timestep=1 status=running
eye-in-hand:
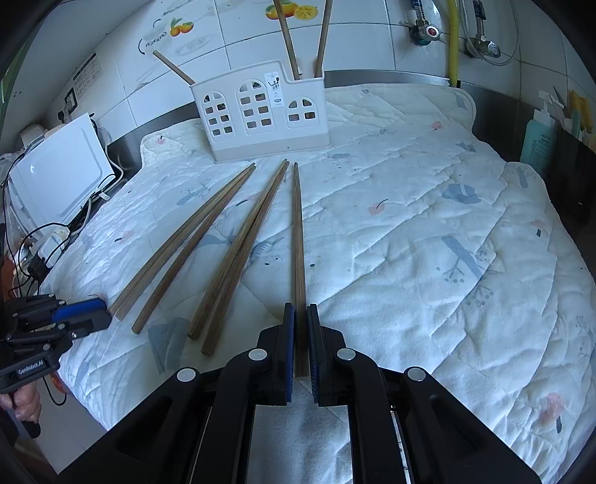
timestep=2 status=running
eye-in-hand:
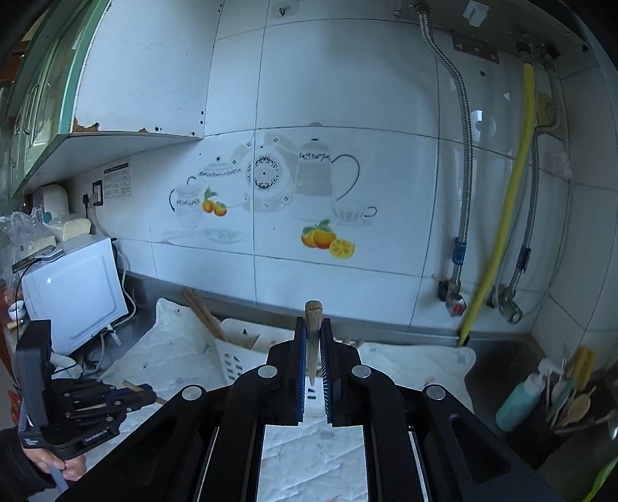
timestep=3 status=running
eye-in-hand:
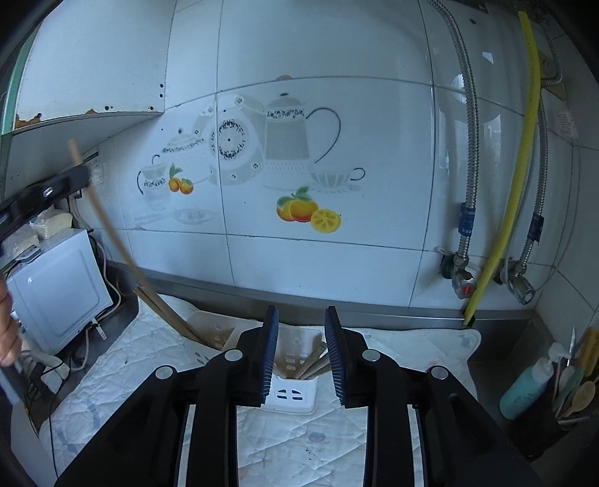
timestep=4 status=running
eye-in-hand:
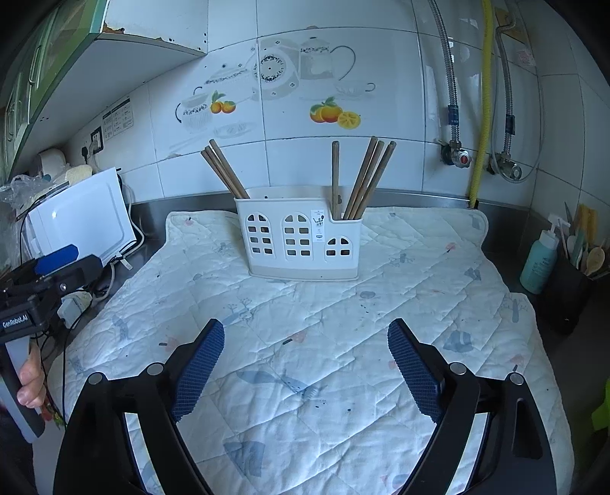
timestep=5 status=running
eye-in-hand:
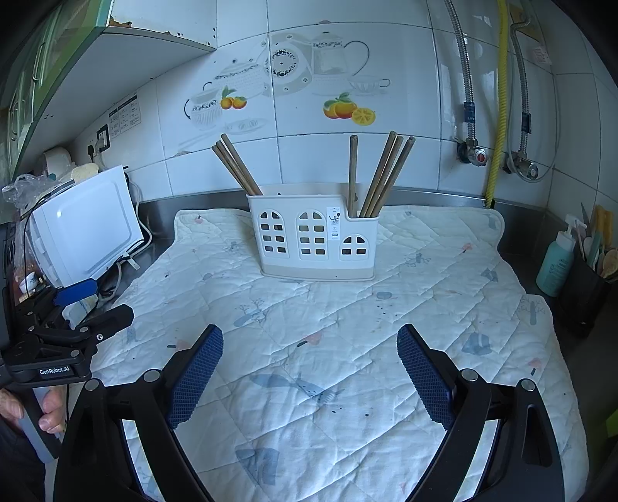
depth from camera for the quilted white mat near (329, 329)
About 295 mm.
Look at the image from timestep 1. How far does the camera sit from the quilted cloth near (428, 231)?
About 156 mm.
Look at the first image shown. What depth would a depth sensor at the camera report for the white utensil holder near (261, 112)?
About 273 mm.
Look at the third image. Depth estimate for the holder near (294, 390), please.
About 271 mm.
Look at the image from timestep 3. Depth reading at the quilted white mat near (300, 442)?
About 255 mm.
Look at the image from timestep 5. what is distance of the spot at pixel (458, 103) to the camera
About 316 mm.
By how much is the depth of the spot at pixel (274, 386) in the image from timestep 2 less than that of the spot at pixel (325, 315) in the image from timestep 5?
246 mm.
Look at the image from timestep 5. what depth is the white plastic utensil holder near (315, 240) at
About 352 mm.
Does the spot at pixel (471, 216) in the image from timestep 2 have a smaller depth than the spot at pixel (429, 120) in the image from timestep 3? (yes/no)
No.
